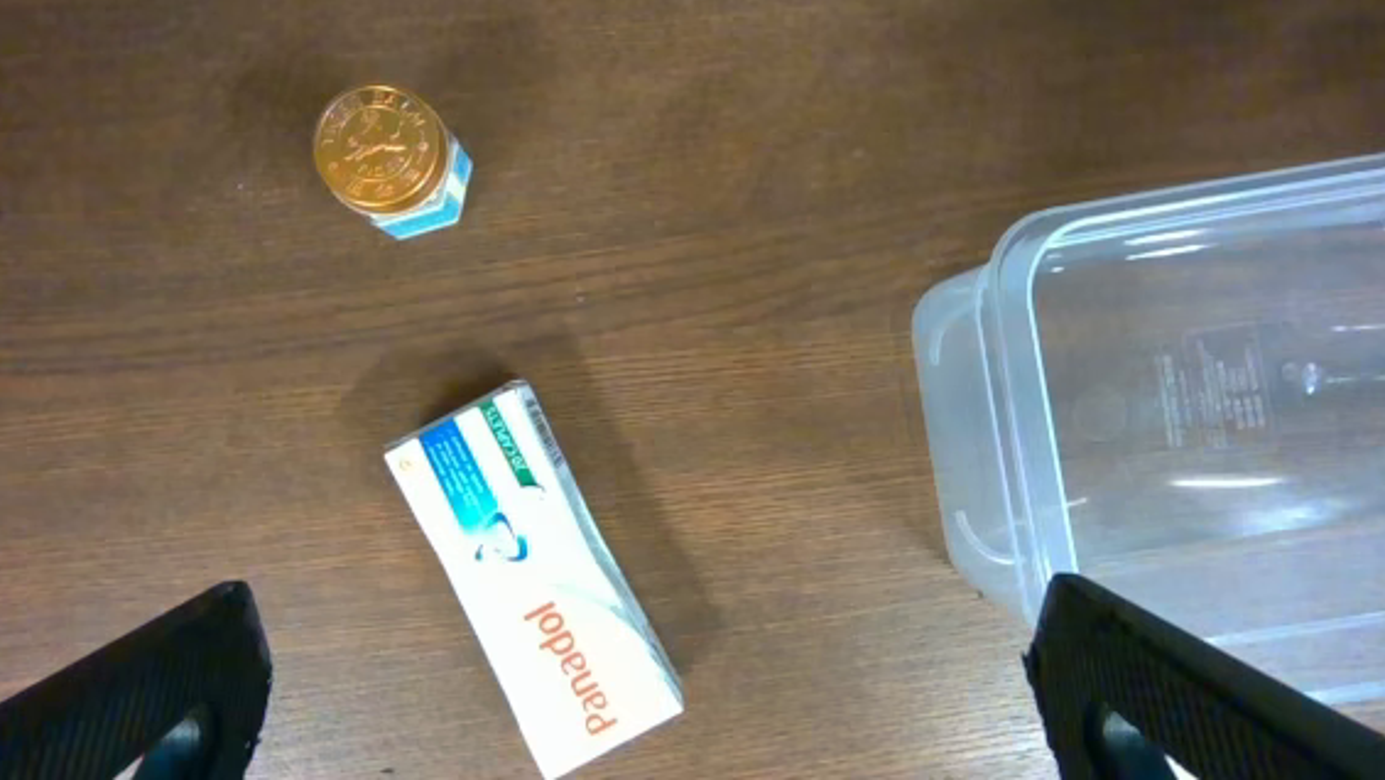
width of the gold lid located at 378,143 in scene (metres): 0.04
